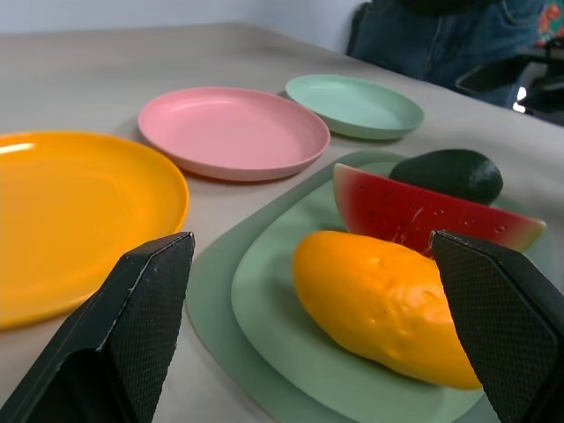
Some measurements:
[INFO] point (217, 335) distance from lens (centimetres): 17.3
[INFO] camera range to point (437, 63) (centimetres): 78.3
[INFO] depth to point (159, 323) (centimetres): 7.4
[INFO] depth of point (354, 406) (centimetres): 15.0
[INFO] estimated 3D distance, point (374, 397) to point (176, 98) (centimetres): 34.2
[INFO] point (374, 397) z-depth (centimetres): 15.4
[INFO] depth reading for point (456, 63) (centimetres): 76.9
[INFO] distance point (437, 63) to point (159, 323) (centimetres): 88.5
